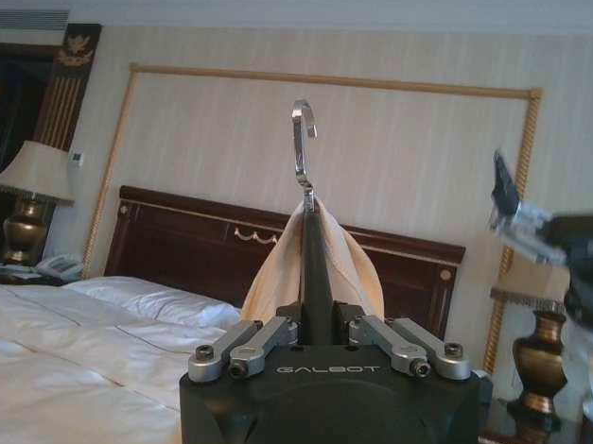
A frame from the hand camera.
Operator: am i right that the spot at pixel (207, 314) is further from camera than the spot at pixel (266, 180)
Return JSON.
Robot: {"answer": false}
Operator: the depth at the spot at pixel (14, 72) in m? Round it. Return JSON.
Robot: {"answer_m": 3.0}
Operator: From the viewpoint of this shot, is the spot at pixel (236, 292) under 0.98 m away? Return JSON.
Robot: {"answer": false}
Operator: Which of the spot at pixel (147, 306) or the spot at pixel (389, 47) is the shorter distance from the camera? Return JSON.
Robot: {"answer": "spot at pixel (147, 306)"}
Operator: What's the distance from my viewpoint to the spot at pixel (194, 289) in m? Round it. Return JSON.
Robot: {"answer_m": 2.0}
